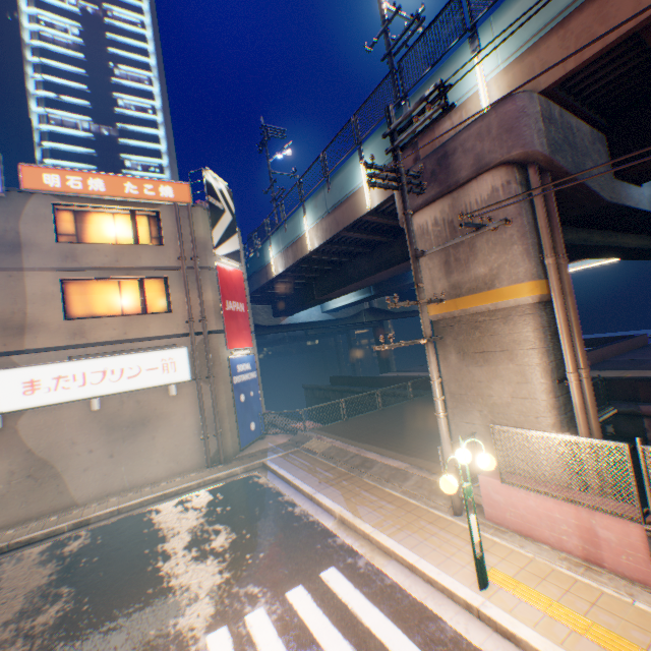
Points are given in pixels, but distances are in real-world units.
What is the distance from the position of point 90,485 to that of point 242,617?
9526 mm

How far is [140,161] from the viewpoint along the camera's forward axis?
4028 centimetres

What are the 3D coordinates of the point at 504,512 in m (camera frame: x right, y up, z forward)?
(3.73, -3.90, 6.80)

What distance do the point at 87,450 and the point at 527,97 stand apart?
17.2 metres

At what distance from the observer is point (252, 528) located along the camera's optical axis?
8773 mm

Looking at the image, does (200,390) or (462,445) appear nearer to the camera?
(462,445)

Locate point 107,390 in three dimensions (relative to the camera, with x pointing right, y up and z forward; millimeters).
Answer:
(-8337, -2468, 12438)

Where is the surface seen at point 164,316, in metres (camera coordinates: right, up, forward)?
(-6.92, 0.37, 13.96)

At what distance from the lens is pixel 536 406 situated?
24.6ft

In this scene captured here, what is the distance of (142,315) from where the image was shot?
44.5 feet

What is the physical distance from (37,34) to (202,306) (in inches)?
1860

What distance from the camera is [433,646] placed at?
4.75m

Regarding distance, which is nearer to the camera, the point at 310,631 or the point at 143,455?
the point at 310,631

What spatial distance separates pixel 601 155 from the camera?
349 inches

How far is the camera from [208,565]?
748 cm

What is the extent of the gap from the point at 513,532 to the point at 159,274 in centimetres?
1477

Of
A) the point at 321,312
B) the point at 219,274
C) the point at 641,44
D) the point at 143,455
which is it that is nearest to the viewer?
the point at 641,44

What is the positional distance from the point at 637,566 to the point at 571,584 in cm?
99

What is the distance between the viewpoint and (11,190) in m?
12.0

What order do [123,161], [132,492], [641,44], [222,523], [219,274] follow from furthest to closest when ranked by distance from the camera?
[123,161] → [219,274] → [132,492] → [222,523] → [641,44]

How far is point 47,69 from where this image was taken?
36625 millimetres

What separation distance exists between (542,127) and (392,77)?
233 inches

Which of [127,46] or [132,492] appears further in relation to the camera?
[127,46]
